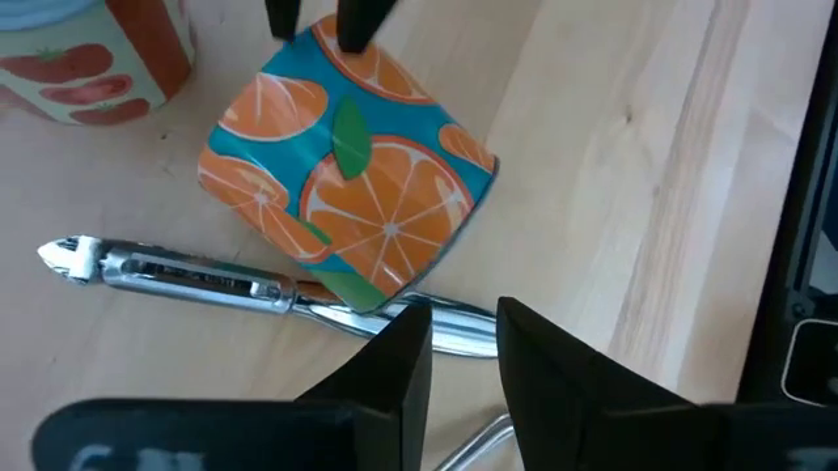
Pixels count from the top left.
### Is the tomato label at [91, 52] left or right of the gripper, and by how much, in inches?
left: 3.4

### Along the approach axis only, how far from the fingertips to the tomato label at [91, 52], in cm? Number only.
1.0

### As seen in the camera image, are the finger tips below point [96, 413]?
no

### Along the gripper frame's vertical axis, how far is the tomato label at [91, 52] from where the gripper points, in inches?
up: 2.5

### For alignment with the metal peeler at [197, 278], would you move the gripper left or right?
left

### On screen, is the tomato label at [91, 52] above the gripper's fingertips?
yes

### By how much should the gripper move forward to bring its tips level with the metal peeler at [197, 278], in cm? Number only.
2.2

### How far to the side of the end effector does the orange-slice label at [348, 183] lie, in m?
left: 0.028

